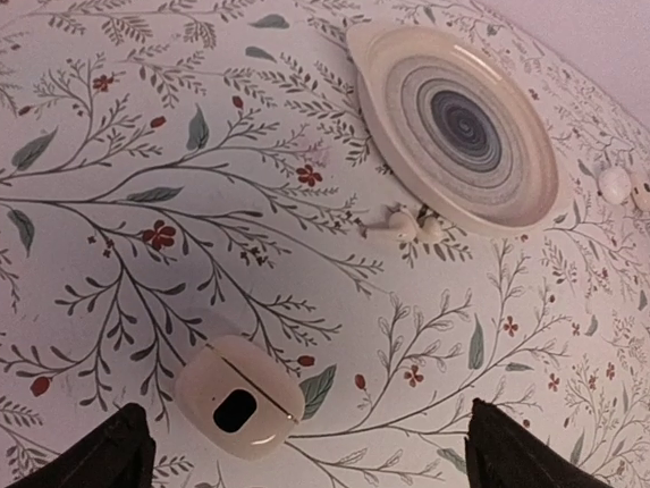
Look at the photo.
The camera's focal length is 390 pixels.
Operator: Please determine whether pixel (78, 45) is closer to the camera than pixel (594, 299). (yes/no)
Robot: Yes
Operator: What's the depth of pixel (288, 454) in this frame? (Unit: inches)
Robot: I'd say 6.5 inches.
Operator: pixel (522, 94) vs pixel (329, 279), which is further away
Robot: Pixel (522, 94) is further.
